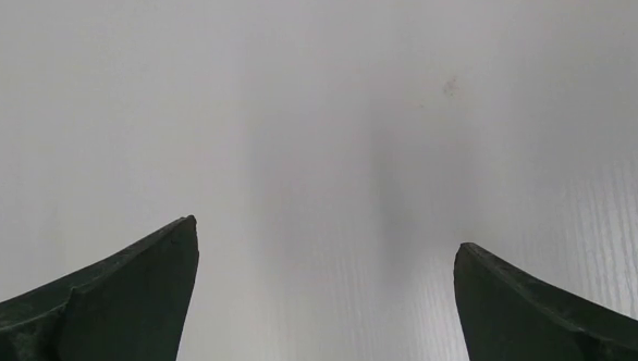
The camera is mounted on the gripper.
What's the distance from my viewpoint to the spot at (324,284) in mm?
Roughly 316 mm.

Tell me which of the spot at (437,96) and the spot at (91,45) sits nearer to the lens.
The spot at (437,96).

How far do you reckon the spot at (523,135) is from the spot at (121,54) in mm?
Roughly 327 mm.

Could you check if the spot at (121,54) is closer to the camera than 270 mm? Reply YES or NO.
NO.

